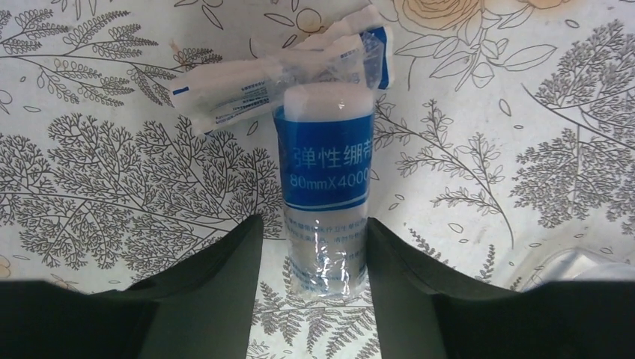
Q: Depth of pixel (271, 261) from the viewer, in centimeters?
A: 16.4
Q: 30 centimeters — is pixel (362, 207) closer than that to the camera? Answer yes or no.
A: Yes
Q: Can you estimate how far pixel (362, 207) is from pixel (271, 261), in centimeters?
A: 6.7
